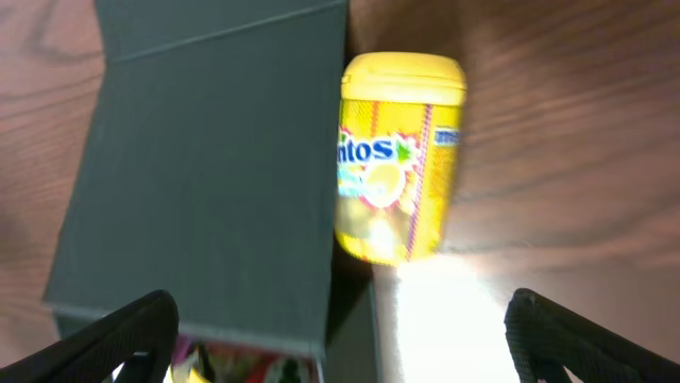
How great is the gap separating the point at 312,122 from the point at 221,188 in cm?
6.4

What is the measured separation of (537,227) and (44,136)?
413mm

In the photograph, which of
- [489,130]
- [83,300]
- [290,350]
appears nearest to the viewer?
[290,350]

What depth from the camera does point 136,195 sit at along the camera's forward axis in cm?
22.0

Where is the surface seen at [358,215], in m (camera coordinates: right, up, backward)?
(0.010, -0.012, -0.159)

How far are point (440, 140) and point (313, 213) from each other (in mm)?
68

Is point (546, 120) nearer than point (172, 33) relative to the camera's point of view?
Yes

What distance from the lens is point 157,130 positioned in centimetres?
23.0

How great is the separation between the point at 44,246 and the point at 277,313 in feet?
1.100

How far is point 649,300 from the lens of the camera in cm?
17.2

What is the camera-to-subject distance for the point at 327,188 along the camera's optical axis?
170mm

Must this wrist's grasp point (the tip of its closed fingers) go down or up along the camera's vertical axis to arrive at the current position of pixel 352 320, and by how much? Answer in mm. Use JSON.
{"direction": "down", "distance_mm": 38}

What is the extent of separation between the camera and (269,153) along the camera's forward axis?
189 mm

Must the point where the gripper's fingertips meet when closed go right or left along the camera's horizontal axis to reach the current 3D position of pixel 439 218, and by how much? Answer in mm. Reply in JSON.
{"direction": "right", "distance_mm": 48}

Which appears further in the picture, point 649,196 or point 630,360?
point 649,196

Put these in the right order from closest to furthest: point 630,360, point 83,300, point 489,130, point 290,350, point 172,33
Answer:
point 630,360 < point 290,350 < point 489,130 < point 83,300 < point 172,33

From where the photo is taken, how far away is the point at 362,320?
0.210 m

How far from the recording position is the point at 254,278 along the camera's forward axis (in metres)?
0.172

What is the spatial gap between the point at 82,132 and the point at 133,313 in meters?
0.294

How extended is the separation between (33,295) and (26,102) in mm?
211

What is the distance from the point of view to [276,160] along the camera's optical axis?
18.6 centimetres

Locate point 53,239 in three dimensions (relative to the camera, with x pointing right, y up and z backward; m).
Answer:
(-0.288, -0.051, -0.346)

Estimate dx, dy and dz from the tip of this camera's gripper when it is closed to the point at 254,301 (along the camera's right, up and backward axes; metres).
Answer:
(-0.040, -0.020, -0.074)

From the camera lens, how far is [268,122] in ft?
0.642

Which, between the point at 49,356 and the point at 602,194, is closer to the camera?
the point at 49,356

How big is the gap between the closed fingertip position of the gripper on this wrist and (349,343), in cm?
10.1

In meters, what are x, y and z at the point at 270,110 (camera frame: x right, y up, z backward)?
(-0.038, 0.046, -0.197)
